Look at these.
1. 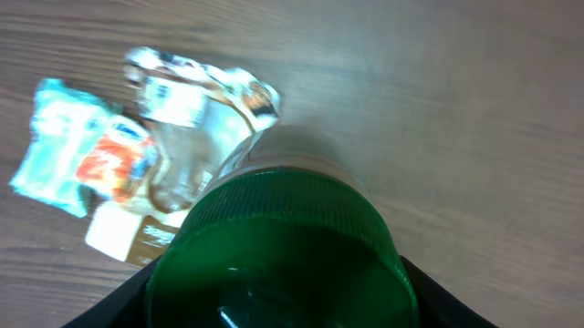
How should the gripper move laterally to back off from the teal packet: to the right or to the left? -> Right
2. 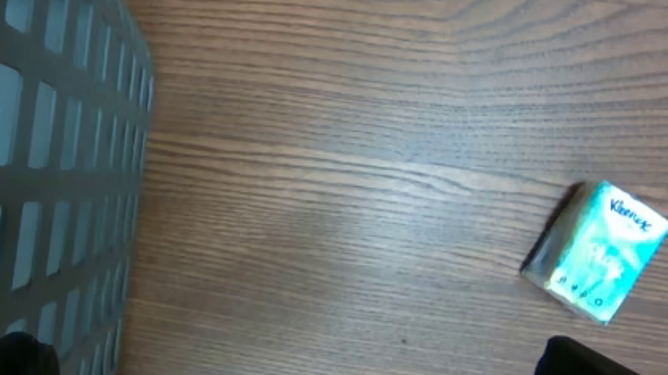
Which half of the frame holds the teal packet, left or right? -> Right
